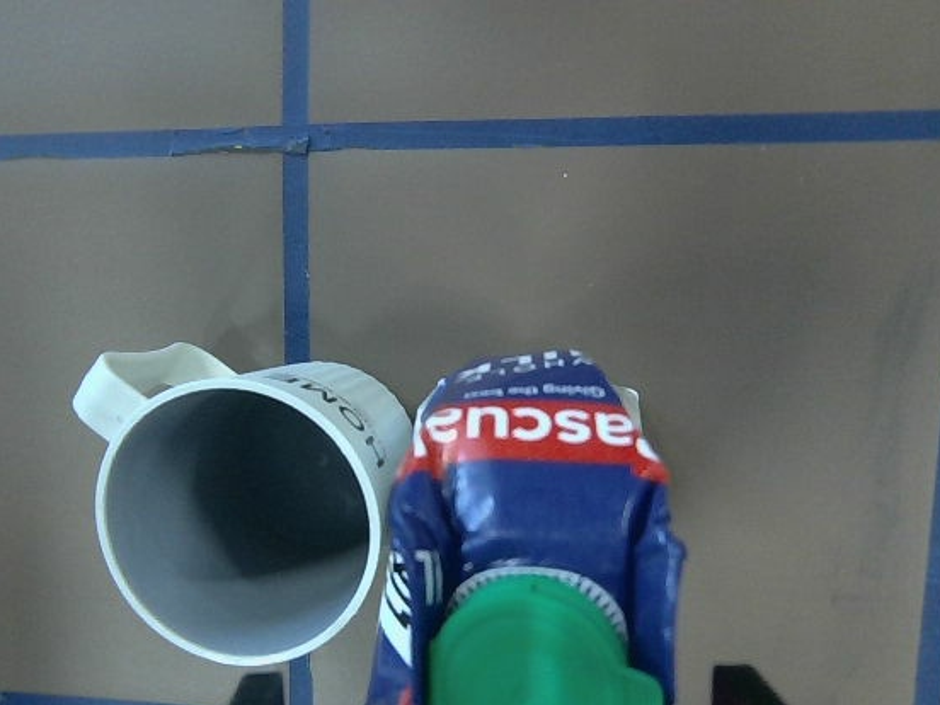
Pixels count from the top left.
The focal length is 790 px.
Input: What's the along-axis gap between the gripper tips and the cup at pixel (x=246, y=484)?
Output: about 14.1 centimetres
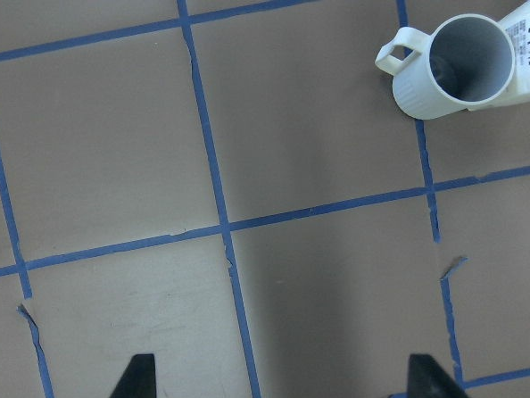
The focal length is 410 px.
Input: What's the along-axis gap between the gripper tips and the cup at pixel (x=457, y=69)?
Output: about 31.5 centimetres
